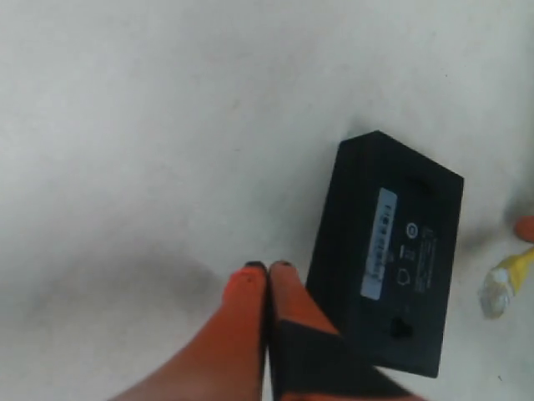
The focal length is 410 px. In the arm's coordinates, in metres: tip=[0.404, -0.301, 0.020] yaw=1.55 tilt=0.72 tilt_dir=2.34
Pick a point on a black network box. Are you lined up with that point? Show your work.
Black network box: at (380, 269)
Spot straight below the gripper: (235, 283)
Gap right in the image ~ 0.040 m
Gap up in the image ~ 0.005 m
Image right, in the arm's axes = (cos(yaw), sin(yaw)) = (cos(1.55), sin(1.55)) = (0.021, 1.000)
Image up, in the arm's axes = (-sin(yaw), cos(yaw)) = (-1.000, 0.021)
Move = gap right * image right + gap up * image up = 0.040 * (0.021, 1.000) + 0.005 * (-1.000, 0.021) = (-0.004, 0.040) m
New position = tip + move = (0.404, -0.301) + (-0.004, 0.040) = (0.400, -0.261) m
Distance to move = sqrt((-0.004)**2 + 0.040**2) = 0.040 m
Lined up (within 0.02 m)? 0.040 >= 0.02, so no
